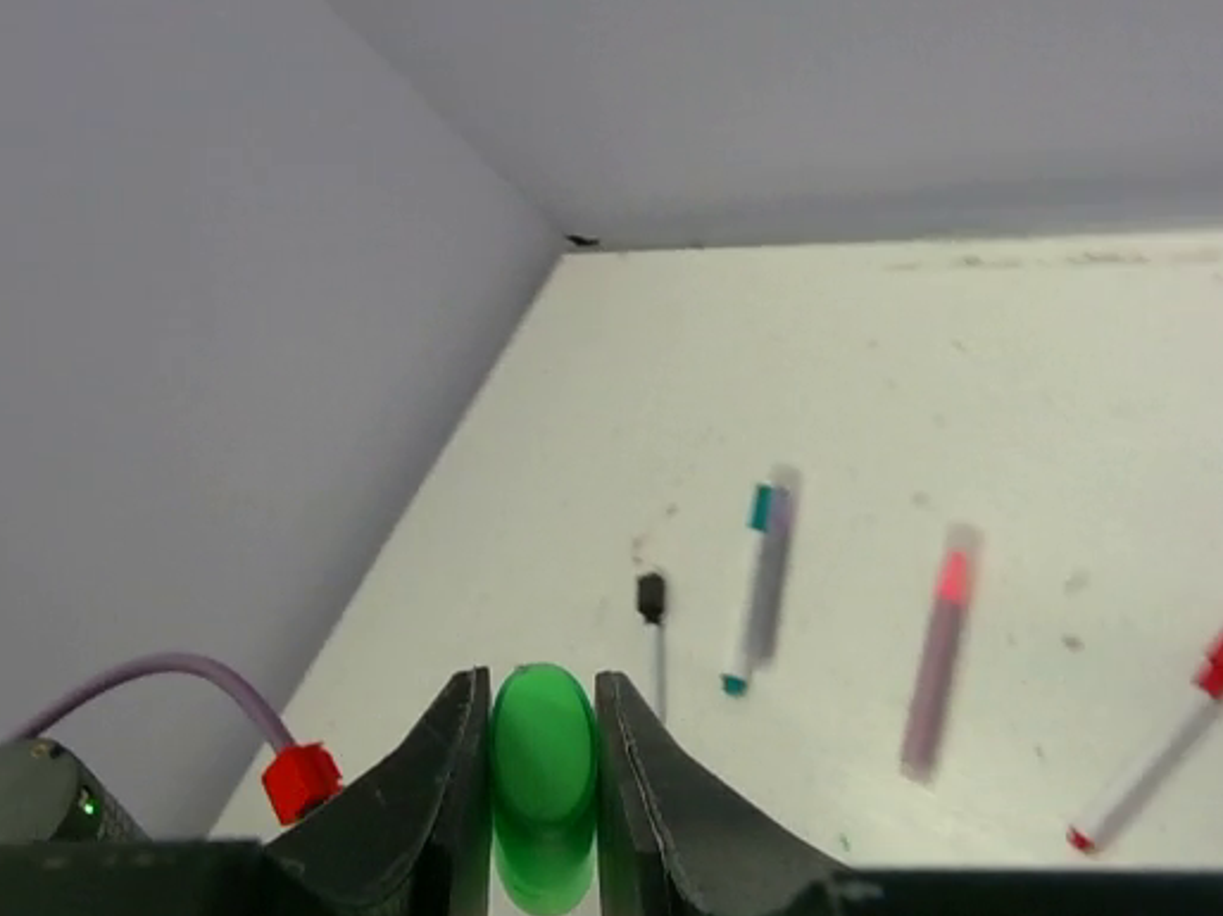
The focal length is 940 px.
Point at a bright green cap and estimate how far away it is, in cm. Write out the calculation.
Position in the image: (541, 717)
Endpoints: (543, 664), (543, 914)
Apparent size = 914 − 664 = 250 px
Actual size ≈ 3.4 cm
Distance = focal length × actual size ÷ apparent size = 940 × 3.4 ÷ 250 = 12.8 cm
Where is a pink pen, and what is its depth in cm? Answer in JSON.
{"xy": [952, 588], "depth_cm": 41.9}
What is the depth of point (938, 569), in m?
0.434
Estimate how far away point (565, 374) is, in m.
0.752
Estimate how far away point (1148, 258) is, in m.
0.436
